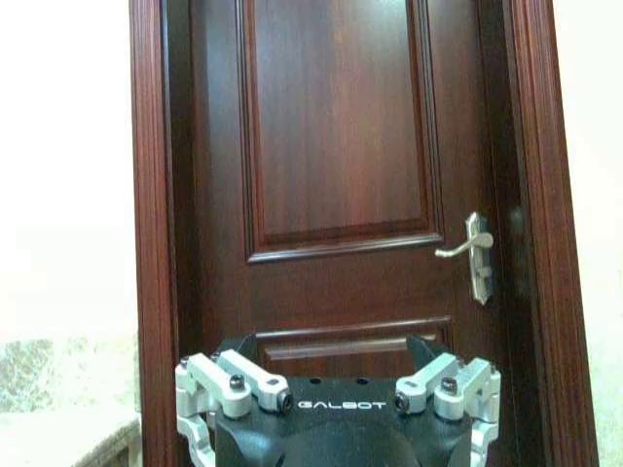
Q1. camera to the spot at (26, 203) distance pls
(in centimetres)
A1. 65.9 centimetres

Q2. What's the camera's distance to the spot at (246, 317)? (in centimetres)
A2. 71.3 centimetres

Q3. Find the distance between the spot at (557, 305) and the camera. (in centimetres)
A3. 55.6 centimetres

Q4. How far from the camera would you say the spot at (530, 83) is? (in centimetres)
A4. 58.3 centimetres

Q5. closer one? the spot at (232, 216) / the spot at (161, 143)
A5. the spot at (161, 143)

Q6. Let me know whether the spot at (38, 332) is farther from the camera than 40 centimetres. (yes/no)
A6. yes

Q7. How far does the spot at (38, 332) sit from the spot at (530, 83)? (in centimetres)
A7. 102.5 centimetres

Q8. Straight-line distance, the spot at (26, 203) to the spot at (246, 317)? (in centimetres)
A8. 49.5 centimetres

